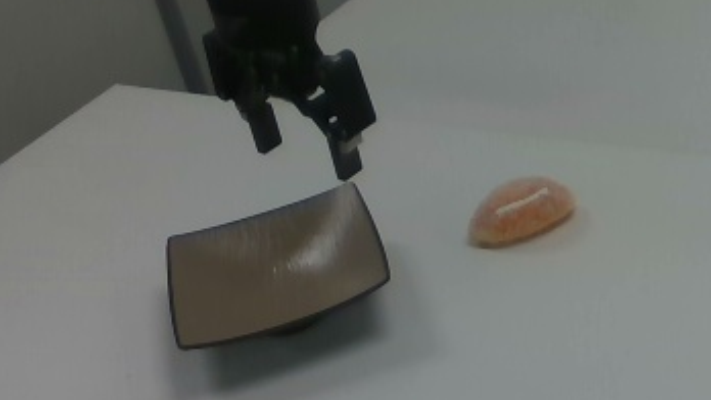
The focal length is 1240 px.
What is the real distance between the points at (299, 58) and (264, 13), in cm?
4.3
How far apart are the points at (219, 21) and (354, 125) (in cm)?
11.9
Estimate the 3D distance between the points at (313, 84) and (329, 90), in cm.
3.9
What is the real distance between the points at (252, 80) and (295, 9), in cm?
7.9
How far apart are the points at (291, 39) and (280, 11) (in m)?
0.023
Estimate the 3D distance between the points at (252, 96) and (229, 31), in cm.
8.5
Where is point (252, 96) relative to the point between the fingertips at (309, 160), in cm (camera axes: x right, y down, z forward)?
-4.0, -4.8, -2.1
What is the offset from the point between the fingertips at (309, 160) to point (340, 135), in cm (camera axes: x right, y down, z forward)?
3.2, -1.6, -6.0
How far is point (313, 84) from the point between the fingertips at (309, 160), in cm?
7.9
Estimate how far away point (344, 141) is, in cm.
91.0
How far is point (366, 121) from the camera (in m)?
0.899
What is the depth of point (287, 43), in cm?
87.4
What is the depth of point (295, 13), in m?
0.869
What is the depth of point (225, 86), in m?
0.962
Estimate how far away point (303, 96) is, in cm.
89.9
